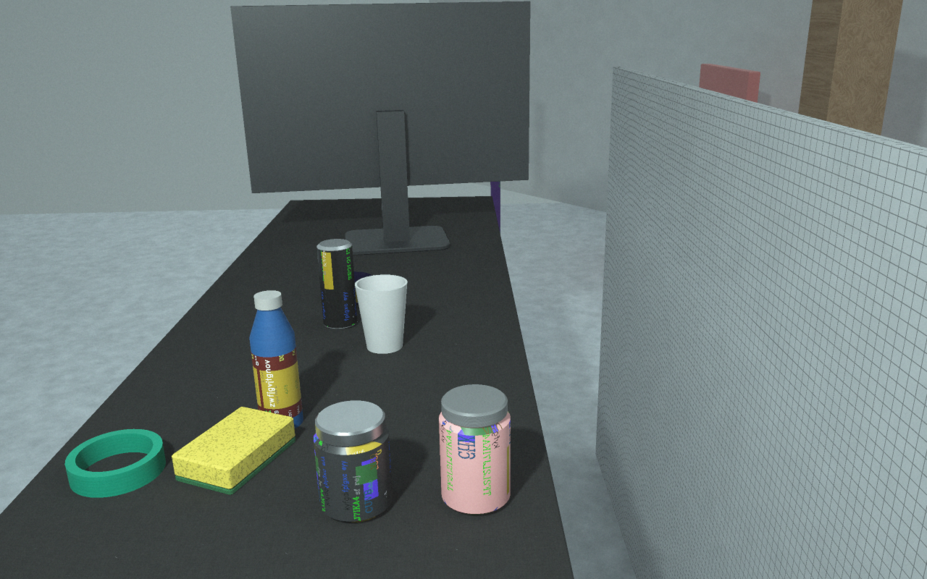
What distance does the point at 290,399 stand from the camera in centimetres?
87.1

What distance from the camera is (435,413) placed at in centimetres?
91.2

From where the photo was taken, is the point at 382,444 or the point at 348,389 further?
the point at 348,389

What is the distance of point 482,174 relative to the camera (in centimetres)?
160.8

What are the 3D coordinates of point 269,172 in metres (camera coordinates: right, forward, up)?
(-0.398, 1.541, 0.239)

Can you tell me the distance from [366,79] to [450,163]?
0.242 metres

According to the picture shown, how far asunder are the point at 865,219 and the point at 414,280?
0.803m

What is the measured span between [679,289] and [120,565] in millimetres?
1045

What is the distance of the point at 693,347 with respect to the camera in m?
1.323

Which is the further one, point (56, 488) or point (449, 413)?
point (56, 488)

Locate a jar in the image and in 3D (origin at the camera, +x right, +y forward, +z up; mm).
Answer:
[475, 449], at (11, 691, -147)

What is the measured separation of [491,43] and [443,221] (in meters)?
0.446

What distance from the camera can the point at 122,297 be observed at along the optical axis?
3.779m

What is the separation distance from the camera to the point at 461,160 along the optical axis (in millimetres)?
1591

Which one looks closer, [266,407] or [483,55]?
[266,407]

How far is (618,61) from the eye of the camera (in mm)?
4878

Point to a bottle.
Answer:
(275, 359)

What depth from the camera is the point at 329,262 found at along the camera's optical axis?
1.127m

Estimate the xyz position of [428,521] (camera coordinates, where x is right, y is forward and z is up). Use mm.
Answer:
(-33, 715, -220)
